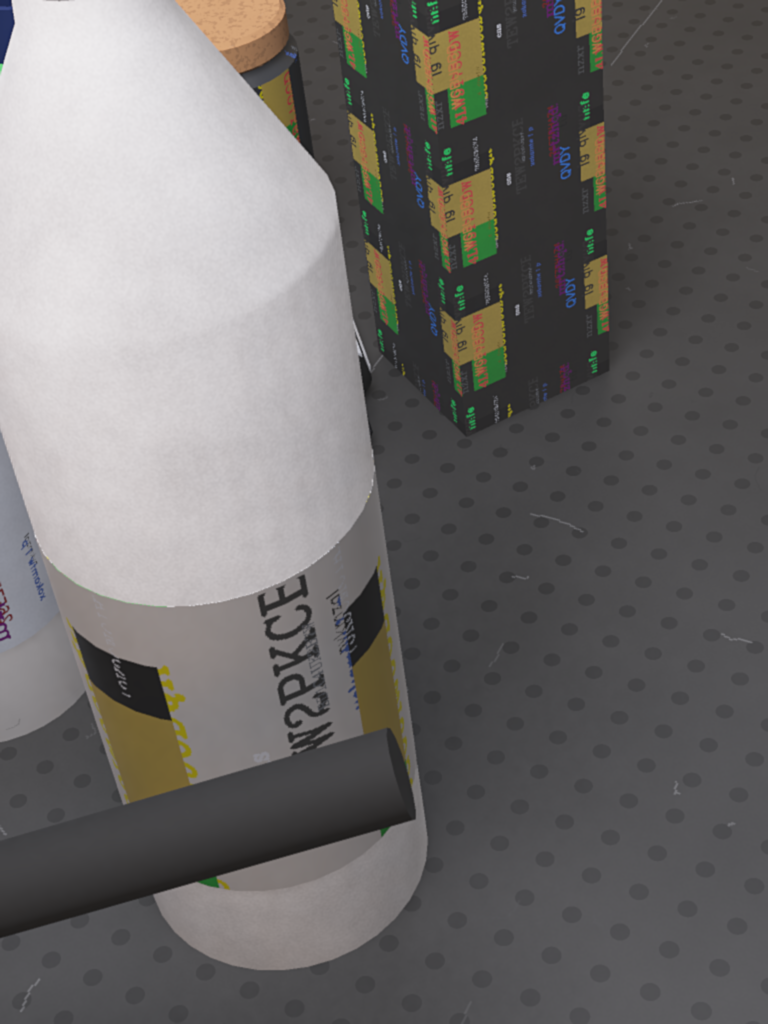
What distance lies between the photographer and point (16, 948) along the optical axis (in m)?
0.539

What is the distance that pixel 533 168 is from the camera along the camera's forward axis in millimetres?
631

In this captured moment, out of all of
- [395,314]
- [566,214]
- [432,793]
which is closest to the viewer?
[432,793]

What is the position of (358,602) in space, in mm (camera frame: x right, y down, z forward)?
(-6, 23, 448)

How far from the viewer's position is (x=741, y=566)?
24.61 inches

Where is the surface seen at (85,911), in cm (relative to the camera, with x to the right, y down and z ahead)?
(-6.8, 9.1, 40.3)

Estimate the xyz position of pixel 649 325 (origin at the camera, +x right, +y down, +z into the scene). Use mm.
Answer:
(110, -77, 732)

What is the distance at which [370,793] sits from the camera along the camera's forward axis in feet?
1.281

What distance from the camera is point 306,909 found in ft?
1.656

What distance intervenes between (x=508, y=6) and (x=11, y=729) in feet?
0.963

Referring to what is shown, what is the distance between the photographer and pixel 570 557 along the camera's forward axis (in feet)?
2.091

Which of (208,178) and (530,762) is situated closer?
(208,178)

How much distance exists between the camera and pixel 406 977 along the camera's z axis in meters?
0.517

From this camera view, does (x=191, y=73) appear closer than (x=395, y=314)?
Yes

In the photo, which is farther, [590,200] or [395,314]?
[395,314]

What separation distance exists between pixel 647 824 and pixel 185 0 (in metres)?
0.385

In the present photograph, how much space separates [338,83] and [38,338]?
1.870 feet

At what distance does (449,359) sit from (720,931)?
0.820 feet

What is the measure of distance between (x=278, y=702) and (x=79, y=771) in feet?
0.539

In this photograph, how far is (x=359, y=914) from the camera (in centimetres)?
51.7

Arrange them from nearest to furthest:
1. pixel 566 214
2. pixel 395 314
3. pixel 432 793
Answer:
1. pixel 432 793
2. pixel 566 214
3. pixel 395 314

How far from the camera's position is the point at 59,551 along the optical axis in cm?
42.4
